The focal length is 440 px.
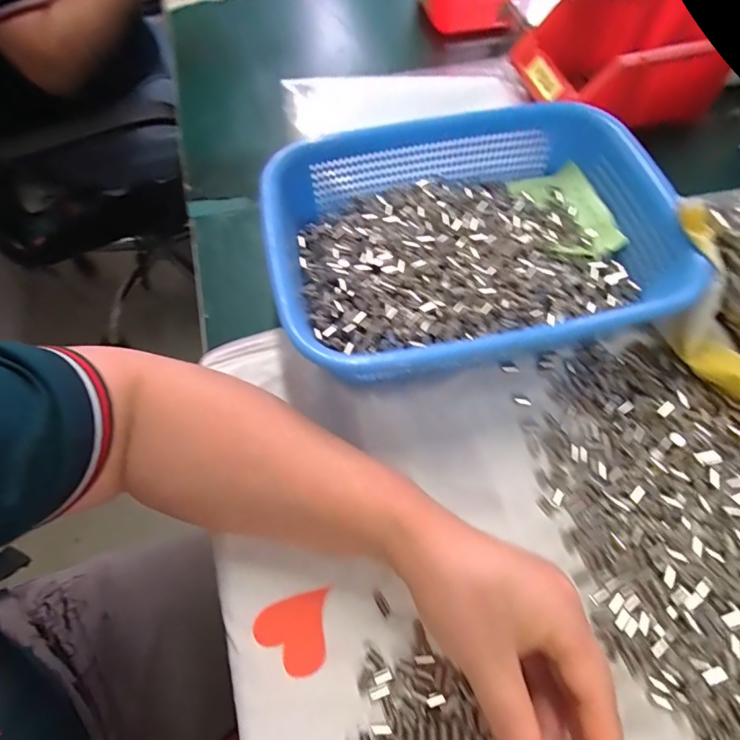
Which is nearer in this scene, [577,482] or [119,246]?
[577,482]

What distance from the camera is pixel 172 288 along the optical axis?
3.767 ft

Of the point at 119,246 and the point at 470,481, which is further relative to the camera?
the point at 119,246

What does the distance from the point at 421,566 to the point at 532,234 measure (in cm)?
26.3

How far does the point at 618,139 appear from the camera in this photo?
1.087 ft

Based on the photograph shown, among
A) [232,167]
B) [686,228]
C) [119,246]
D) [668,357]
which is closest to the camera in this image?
[686,228]

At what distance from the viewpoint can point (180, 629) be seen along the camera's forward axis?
39.6cm

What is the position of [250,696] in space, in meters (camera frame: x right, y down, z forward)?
(-0.066, 0.181, 0.245)

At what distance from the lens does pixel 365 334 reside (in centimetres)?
31.3

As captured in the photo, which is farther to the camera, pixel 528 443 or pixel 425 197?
pixel 425 197

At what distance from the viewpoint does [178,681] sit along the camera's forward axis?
15.09 inches

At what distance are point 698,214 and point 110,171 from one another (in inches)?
34.64

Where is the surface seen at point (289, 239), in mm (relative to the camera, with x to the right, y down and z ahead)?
(-61, -100, 338)

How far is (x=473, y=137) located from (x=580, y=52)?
0.226m

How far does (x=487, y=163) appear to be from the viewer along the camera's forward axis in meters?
0.385

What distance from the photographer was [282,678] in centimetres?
24.9

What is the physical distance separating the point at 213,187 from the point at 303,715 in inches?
17.70

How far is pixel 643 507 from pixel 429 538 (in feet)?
0.519

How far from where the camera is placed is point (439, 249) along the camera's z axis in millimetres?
330

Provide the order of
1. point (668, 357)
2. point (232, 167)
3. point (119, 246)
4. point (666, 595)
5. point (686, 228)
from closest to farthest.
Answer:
1. point (666, 595)
2. point (686, 228)
3. point (668, 357)
4. point (232, 167)
5. point (119, 246)

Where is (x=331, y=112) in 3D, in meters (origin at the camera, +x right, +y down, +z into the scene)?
(-0.037, -0.248, 0.426)

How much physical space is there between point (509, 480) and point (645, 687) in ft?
0.426

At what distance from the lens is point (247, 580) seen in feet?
0.895
